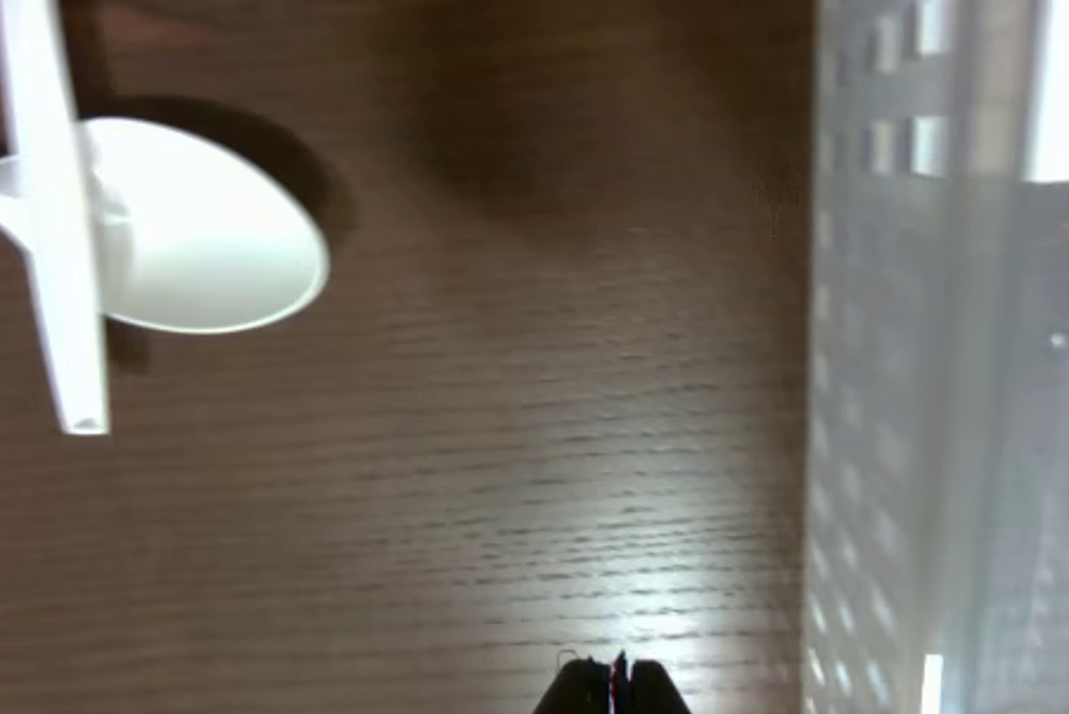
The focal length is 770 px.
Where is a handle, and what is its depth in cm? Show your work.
Pixel: (31, 48)
Edge pixels: (28, 220), (92, 211)
Size in the image = √((92 − 28)² + (220 − 211)²) = 65 px
Actual size ≈ 1.2 cm
Distance from the camera = focal length × actual size / size in the image = 770 × 1.2 / 65 = 14.2 cm
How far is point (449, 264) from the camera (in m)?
0.157
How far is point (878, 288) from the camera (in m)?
0.161
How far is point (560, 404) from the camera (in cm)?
16.7
